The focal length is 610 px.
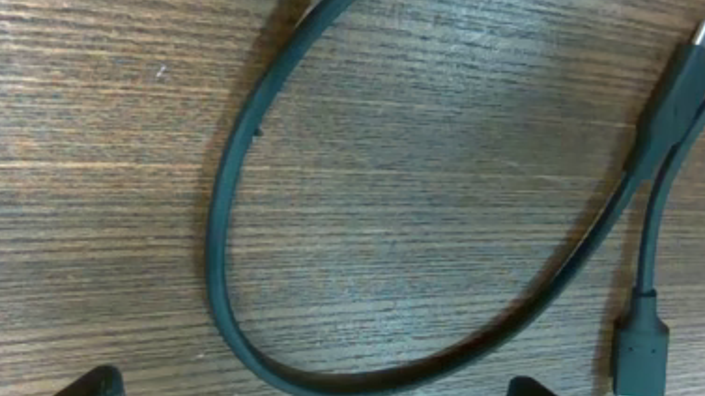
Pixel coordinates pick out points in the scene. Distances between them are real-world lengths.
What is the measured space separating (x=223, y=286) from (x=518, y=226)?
2.99 inches

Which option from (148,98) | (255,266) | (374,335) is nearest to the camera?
(148,98)

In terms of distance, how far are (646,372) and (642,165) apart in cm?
6.8

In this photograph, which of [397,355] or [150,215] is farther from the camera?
[397,355]

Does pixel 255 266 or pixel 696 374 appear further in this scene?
pixel 696 374

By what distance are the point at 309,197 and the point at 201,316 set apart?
0.03 meters

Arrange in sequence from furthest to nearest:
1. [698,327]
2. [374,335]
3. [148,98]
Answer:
1. [698,327]
2. [374,335]
3. [148,98]

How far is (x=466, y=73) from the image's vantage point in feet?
0.43

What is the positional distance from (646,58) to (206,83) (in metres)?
0.11

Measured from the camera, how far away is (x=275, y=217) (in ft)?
0.41

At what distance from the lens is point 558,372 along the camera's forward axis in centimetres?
18.5

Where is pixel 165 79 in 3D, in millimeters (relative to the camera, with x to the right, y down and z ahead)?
(-33, -21, 106)

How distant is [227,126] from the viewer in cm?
11.4

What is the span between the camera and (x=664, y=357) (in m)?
0.19

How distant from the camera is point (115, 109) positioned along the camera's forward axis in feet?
0.34

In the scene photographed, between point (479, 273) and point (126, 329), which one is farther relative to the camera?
point (479, 273)

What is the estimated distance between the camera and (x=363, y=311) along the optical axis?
145mm

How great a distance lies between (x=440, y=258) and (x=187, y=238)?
2.42 inches

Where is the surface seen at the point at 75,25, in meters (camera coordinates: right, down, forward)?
(-0.046, -0.028, 0.097)

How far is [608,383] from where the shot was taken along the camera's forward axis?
19.8 centimetres

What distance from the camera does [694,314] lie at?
7.98 inches

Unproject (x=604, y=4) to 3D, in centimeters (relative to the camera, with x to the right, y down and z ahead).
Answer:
(5.7, -4.4, 14.0)

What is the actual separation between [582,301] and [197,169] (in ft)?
0.39
